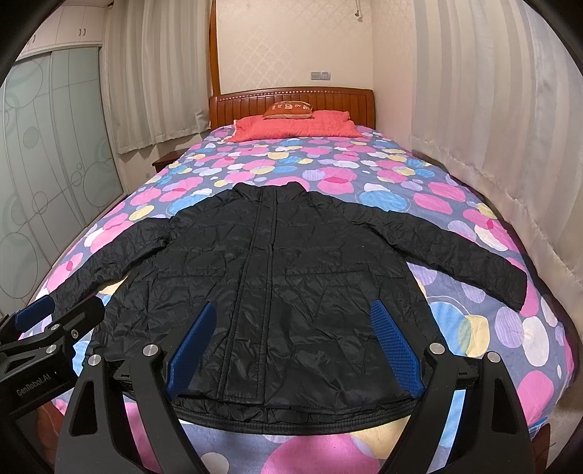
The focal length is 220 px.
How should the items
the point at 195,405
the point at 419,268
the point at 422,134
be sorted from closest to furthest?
the point at 195,405 < the point at 419,268 < the point at 422,134

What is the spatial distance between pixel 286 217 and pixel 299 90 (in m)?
1.629

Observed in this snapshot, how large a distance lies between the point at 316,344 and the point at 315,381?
0.053 meters

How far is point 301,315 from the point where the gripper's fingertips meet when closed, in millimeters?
186

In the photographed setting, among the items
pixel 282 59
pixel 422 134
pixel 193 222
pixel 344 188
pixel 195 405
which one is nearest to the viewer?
pixel 195 405

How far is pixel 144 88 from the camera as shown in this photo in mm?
1330

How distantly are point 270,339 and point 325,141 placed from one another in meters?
1.249

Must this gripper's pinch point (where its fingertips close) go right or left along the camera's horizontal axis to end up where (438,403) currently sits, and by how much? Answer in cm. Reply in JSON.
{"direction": "right", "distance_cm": 4.3}

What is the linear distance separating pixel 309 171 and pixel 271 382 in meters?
0.710

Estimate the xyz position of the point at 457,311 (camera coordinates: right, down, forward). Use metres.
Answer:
(0.279, 0.116, 0.299)

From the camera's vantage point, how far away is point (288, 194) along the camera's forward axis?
0.598 metres

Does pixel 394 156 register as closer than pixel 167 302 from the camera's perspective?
No

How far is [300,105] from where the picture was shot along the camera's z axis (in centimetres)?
139.3

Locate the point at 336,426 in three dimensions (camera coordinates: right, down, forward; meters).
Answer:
(0.045, 0.198, 0.182)

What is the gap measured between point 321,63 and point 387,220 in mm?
1785

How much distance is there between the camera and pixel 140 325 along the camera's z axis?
0.907 ft

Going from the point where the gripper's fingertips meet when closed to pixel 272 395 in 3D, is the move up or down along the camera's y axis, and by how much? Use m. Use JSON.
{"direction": "down", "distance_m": 0.124}

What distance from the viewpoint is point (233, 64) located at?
4.717 feet

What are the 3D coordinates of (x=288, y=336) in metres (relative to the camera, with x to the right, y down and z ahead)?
(-0.007, 0.118, 0.271)

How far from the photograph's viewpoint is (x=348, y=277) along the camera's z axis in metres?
0.348

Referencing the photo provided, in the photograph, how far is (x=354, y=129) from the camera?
1.372 metres

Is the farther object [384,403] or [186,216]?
[186,216]

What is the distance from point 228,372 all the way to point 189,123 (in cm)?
212.3

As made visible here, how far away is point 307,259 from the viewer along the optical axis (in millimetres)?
396

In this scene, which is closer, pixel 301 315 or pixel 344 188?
pixel 301 315

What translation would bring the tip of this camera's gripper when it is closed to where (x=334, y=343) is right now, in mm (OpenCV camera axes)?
(49, 87, 129)

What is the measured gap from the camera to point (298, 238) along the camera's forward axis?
460 millimetres
